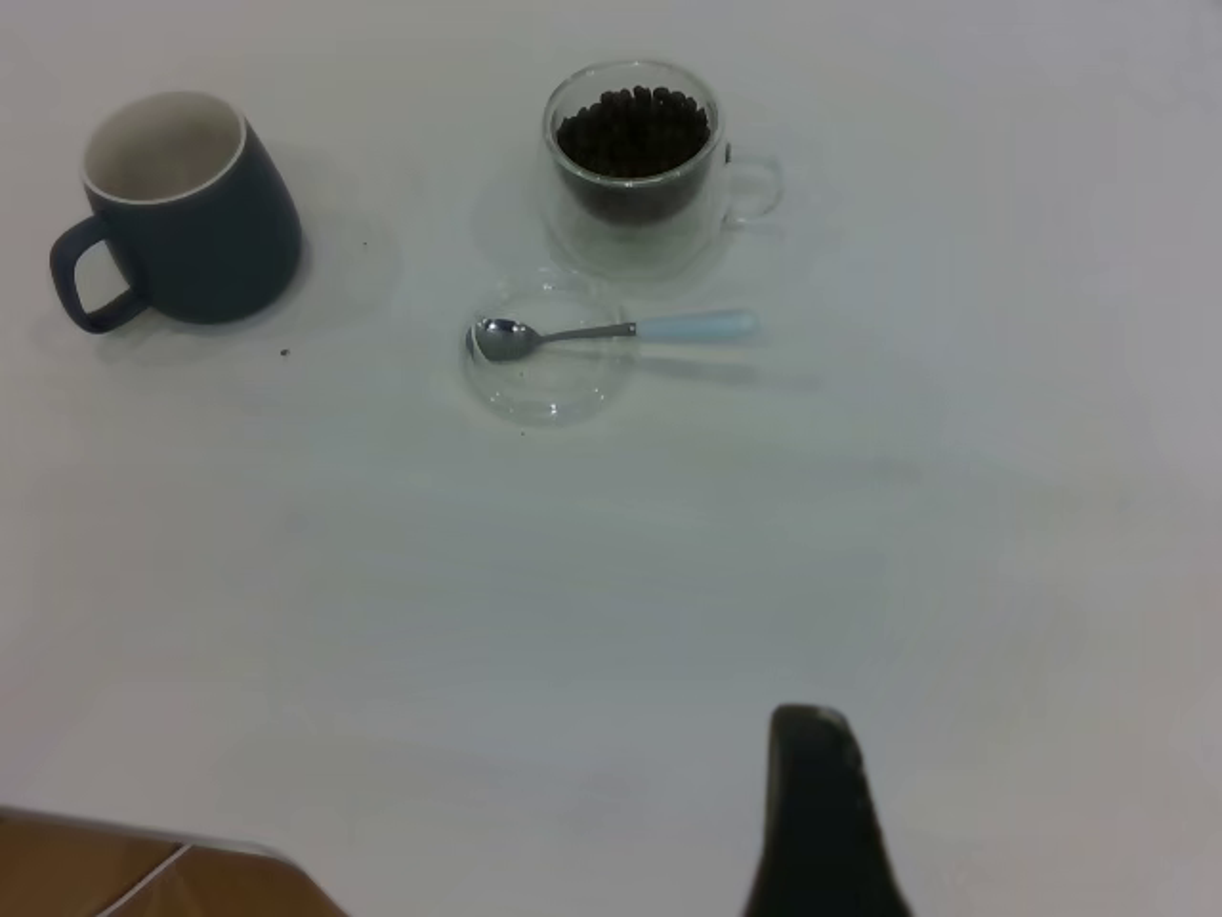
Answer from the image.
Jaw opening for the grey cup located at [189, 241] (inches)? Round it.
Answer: 4 in
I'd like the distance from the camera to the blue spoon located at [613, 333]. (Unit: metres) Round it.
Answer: 0.59 m
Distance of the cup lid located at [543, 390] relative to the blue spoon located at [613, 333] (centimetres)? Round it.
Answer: 5 cm
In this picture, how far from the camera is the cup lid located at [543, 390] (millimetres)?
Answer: 571 mm
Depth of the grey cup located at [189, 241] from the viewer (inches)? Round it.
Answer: 22 in
